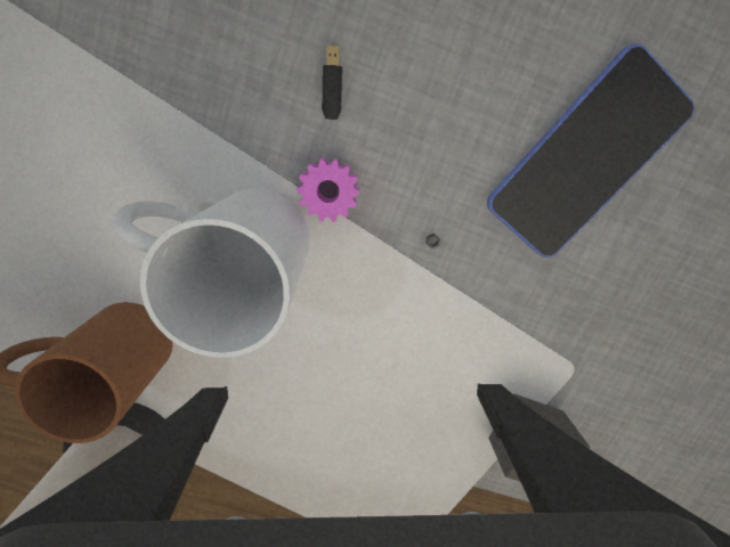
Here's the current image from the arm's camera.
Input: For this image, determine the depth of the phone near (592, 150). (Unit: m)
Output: It's about 0.323 m away.
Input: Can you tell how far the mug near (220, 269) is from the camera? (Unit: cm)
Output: It's 33.9 cm away.
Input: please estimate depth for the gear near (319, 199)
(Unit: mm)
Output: Looks like 314 mm.
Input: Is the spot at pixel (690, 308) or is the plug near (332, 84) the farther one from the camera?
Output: Farther: the spot at pixel (690, 308)
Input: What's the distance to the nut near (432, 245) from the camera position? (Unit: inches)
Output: Around 13.6 in.
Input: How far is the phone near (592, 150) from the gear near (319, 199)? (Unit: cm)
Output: I'd say 19.8 cm.
